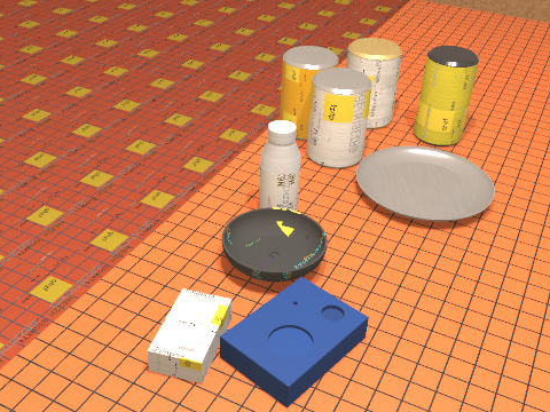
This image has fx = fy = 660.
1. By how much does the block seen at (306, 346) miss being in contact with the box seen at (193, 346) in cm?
0.5
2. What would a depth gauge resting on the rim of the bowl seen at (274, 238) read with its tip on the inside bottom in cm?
2.4
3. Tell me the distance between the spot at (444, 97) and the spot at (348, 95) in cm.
15.2
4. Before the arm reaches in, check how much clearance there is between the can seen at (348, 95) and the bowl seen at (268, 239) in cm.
14.7
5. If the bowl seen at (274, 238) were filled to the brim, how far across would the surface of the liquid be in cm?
10.2
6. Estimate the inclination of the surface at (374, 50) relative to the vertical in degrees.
88
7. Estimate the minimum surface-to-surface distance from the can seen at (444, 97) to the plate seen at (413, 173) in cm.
3.3
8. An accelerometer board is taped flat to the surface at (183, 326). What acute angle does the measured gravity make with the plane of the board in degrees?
90
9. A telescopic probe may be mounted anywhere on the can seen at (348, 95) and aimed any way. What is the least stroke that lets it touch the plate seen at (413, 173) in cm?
1.0
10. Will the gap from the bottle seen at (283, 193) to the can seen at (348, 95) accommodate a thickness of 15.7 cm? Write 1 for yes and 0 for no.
0
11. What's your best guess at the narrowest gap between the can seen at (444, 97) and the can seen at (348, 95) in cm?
9.1
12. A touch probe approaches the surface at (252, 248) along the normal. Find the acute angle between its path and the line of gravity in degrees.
0
